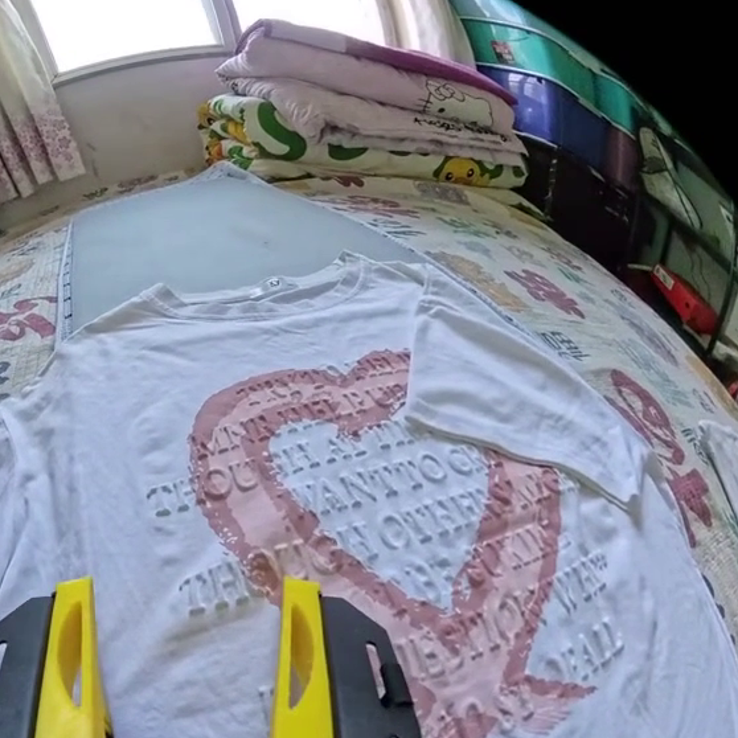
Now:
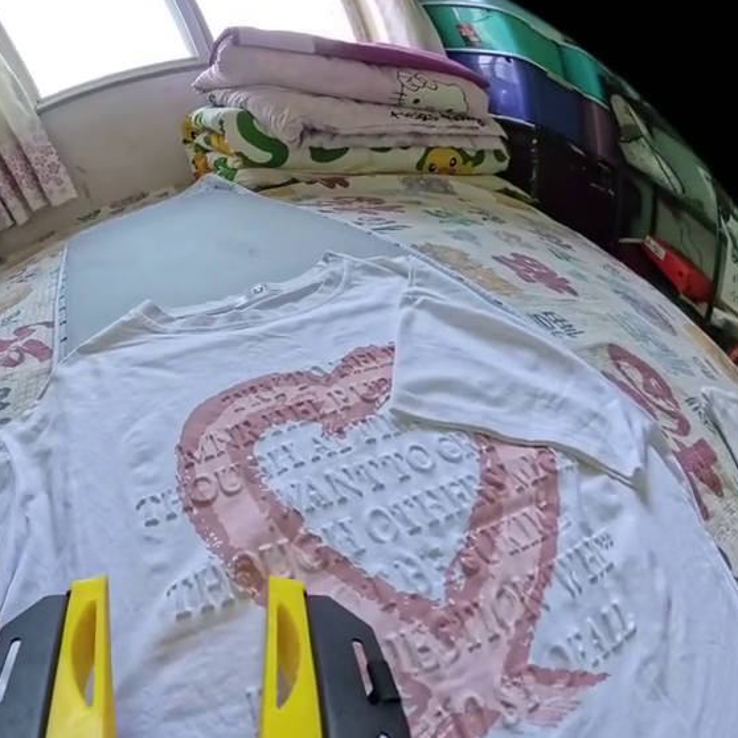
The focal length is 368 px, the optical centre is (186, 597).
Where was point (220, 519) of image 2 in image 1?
[234, 514]
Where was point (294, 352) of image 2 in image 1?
[309, 349]
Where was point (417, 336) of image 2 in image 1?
[432, 345]
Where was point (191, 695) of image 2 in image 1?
[202, 692]
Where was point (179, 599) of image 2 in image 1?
[192, 594]
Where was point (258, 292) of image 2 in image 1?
[274, 286]
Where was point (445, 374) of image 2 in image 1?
[458, 387]
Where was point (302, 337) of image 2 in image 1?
[318, 336]
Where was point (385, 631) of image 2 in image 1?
[396, 636]
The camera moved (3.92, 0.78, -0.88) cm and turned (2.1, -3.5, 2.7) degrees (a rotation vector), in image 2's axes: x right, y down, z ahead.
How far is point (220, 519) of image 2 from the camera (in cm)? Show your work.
Match in image 1: (234, 514)
Lens distortion: small
Without the rotation = (234, 514) rotated by (-2.1, 3.5, -2.7) degrees = (253, 525)
Parallax in x = 253 - 220 = 33 px
Pixels from centre = 253 - 186 = 67 px
Depth = (focal length * move right - pixels from centre * move ahead) / parallax = (368 * 3.92 - 67 * (-0.88)) / 33 = (1442.56 - (-58.96)) / 33 = 1501.52 / 33 = 45.5 cm
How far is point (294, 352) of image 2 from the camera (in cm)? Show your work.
Match in image 1: (309, 349)
Lens distortion: too large to triangulate
Depth ≈ 54.3 cm
